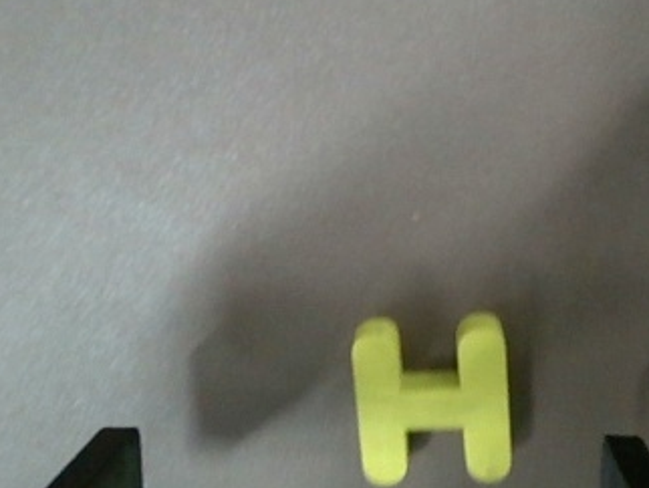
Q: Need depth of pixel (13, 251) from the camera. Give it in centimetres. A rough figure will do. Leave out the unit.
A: 16
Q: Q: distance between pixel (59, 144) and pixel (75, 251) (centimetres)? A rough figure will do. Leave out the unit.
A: 2
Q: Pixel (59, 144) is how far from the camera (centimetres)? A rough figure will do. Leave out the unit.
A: 15
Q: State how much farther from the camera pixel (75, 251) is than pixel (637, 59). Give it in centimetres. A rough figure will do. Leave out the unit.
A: 3
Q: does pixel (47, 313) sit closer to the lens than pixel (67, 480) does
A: No.
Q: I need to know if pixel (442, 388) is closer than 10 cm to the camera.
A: No.
